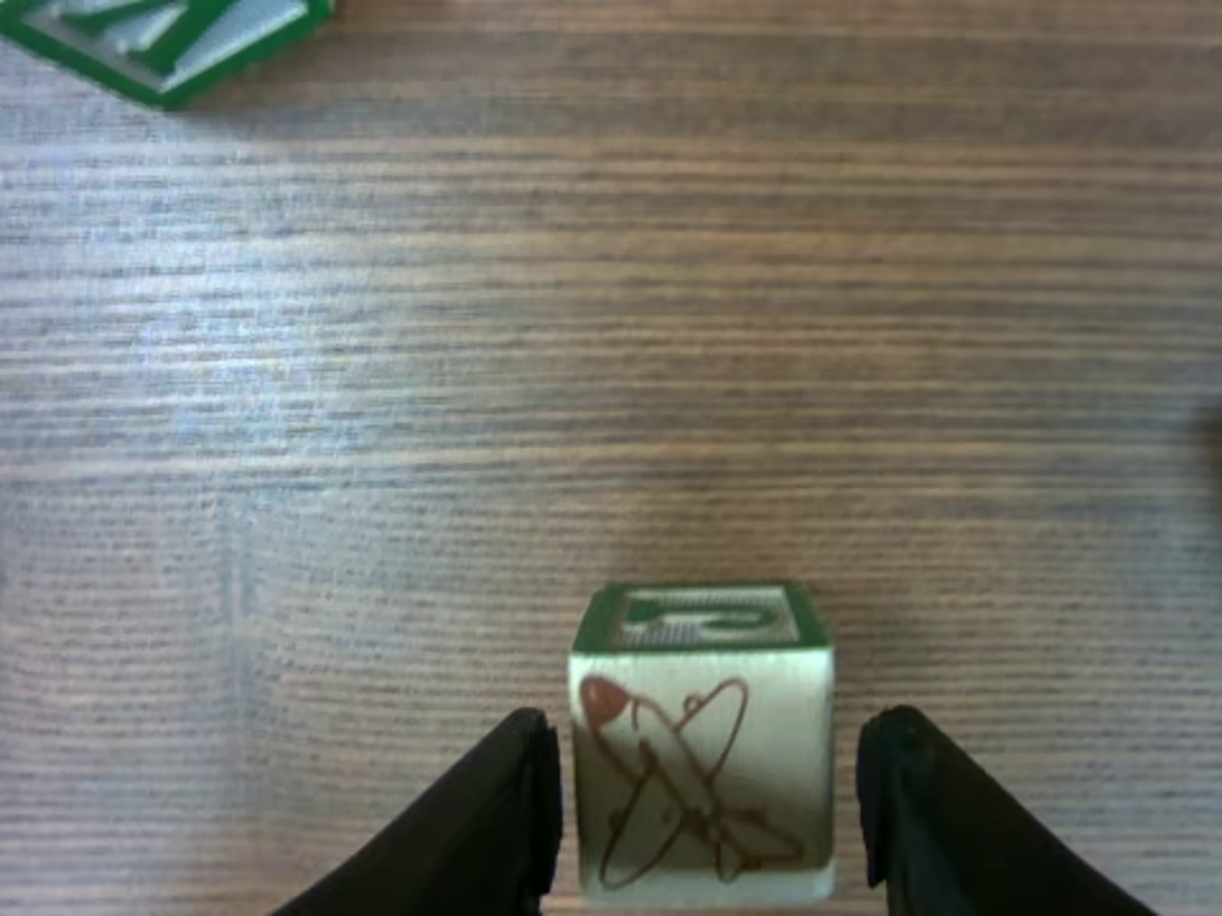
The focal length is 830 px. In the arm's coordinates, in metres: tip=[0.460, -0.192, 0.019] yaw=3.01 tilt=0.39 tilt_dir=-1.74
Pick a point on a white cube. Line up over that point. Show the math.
White cube: at (701, 662)
Spot straight below the gripper: (713, 752)
Gap right in the image: about -0.002 m
Gap up in the image: about 0.012 m
Image right, in the arm's axes = (cos(yaw), sin(yaw)) = (cos(3.01), sin(3.01)) = (-0.991, 0.131)
Image up, in the arm's axes = (-sin(yaw), cos(yaw)) = (-0.131, -0.991)
Move = gap right * image right + gap up * image up = -0.002 * (-0.991, 0.131) + 0.012 * (-0.131, -0.991) = (0.000, -0.012) m
Goal = tip + move = (0.460, -0.192) + (0.000, -0.012) = (0.460, -0.204) m
Length of the move = sqrt(0.000^2 + (-0.012)^2) = 0.012 m
Already lined up (within 0.02 m)? 0.012 < 0.02, so yes
